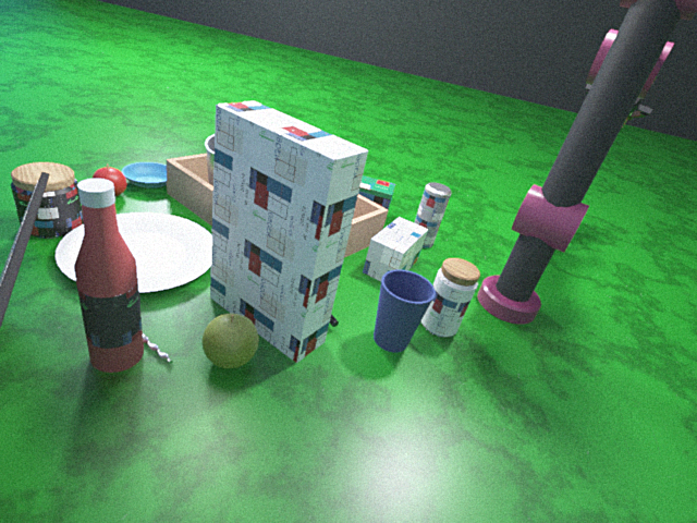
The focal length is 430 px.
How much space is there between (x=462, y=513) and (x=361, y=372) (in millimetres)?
208

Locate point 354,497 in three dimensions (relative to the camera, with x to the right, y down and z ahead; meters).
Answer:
(0.006, 0.246, 0.450)

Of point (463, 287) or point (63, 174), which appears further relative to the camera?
point (63, 174)

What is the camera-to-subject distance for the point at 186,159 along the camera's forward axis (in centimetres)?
89.6

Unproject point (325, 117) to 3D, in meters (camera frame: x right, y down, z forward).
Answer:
(-0.089, -0.551, 1.649)

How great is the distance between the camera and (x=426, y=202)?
2.876 ft

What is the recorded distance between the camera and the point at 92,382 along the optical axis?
1.647 ft

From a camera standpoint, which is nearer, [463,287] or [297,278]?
[297,278]

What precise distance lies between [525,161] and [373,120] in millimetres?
620

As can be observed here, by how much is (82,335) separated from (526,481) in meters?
0.58

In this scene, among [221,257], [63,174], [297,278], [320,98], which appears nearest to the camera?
[297,278]

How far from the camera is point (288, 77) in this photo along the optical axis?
6.918 feet

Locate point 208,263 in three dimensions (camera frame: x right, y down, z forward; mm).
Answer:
(-231, 3, 712)

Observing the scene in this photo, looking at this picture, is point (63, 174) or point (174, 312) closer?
point (174, 312)

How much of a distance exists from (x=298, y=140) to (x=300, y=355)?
28.5 centimetres

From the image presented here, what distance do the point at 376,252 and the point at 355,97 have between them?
1.48m

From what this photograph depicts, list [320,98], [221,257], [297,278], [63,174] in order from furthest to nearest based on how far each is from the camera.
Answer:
[320,98]
[63,174]
[221,257]
[297,278]

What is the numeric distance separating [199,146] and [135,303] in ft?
2.54

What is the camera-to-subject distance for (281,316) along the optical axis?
57.2cm

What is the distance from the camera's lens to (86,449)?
43.8 centimetres

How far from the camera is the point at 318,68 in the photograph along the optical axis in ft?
8.18

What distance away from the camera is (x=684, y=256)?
3.880ft

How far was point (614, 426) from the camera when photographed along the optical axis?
1.987 feet
